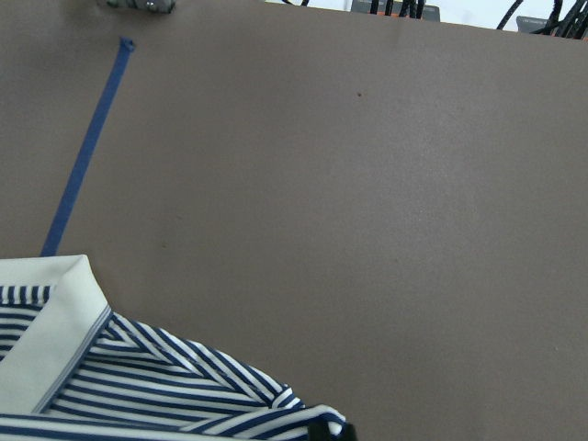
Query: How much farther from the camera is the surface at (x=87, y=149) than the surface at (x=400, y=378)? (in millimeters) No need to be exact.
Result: The surface at (x=87, y=149) is farther by 50 millimetres.
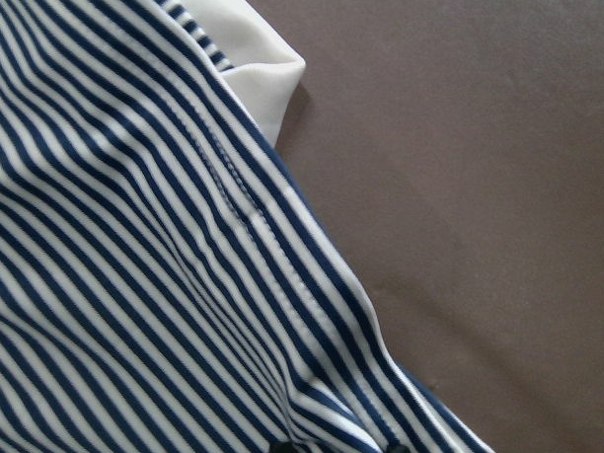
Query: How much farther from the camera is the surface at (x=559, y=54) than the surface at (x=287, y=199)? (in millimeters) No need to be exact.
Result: The surface at (x=559, y=54) is farther by 32 millimetres.
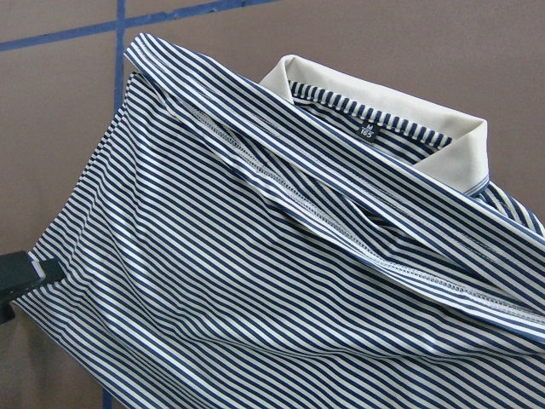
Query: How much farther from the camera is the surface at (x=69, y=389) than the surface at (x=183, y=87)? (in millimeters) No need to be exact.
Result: The surface at (x=69, y=389) is farther by 57 millimetres.
